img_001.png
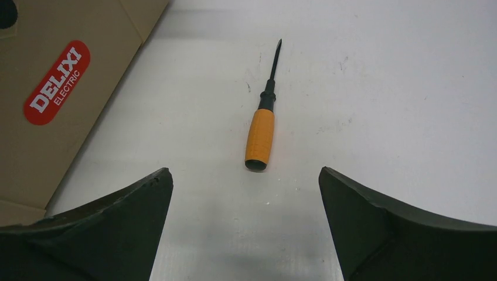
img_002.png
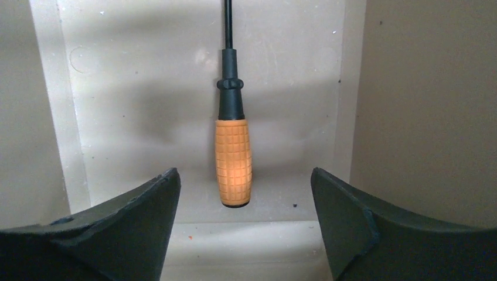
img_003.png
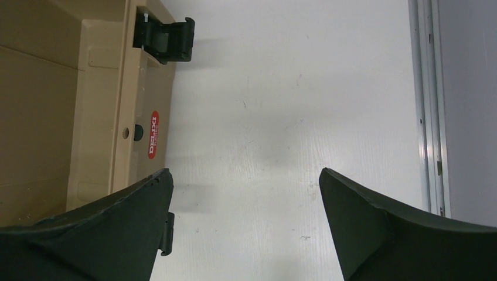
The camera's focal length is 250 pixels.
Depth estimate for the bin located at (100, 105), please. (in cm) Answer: Approx. 48.5 cm
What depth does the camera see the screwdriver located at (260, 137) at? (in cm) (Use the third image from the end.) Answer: Approx. 21.5 cm
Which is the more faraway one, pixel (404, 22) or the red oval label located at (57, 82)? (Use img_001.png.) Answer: Pixel (404, 22)
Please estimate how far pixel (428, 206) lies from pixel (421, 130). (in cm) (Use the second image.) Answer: Approx. 3.2 cm
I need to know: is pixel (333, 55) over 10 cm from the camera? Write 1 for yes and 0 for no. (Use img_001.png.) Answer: 1
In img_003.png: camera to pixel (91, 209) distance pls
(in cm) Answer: Approx. 8.6 cm
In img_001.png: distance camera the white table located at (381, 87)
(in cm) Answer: Approx. 25.0 cm
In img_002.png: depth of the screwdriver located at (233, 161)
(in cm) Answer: Approx. 15.8 cm
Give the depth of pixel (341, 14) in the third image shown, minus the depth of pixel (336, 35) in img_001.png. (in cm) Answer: 14.8 cm
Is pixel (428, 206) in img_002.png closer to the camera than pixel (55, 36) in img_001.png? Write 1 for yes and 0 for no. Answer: 1
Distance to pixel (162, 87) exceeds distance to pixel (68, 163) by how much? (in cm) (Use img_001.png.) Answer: Approx. 4.8 cm
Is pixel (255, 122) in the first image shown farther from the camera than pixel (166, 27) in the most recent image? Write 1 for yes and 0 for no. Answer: 0
